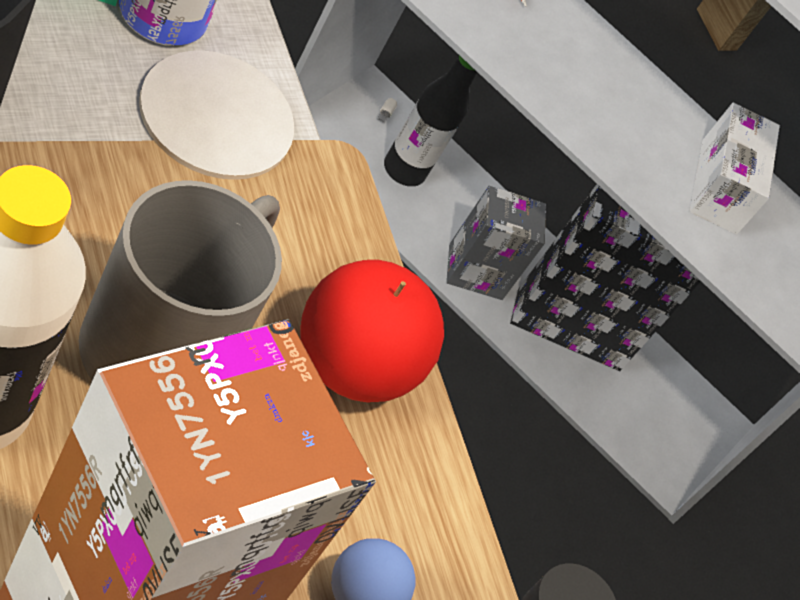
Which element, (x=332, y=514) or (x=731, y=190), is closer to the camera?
(x=332, y=514)

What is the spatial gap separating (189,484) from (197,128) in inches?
15.72

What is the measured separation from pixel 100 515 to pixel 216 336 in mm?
178

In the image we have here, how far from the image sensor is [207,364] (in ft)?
1.98

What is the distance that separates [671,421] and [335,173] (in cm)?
124.2

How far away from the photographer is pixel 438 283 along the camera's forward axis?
6.923 feet

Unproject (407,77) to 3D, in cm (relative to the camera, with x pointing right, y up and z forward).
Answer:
(1.0, 30.3, 230.6)

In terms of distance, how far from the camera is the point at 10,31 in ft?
2.61

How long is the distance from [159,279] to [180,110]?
12.4cm

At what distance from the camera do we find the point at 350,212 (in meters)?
0.95

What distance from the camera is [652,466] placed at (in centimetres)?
207.4

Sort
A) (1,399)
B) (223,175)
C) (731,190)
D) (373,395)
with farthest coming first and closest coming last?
(731,190), (223,175), (373,395), (1,399)

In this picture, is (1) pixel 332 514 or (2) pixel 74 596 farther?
(2) pixel 74 596

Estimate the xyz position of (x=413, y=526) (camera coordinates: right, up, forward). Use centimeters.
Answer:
(0.7, -11.4, 85.1)

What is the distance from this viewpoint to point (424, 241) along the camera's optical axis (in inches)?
84.27

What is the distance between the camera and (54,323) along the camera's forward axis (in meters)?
0.71

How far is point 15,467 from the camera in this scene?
78.8 centimetres

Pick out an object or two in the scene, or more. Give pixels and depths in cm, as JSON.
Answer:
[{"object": "mug", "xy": [190, 265], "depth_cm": 85.1}]
